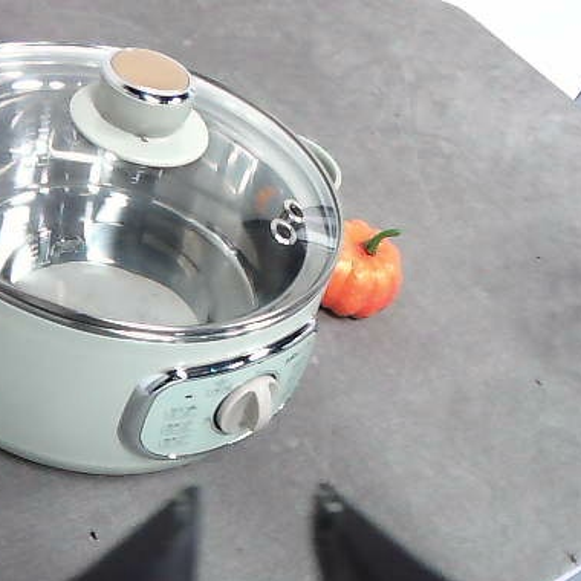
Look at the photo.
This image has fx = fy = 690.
tool tip to the orange pumpkin, distance please
My estimate: 16.5 in.
quick check: the lid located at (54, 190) left or right of the tool tip
Left, that's it.
Relative to the hand, does the pot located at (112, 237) fall on the left or right?
Left.
If we only count the gripper's forward direction, how far is the pot from the fingertips?
Around 15.0 in forward.
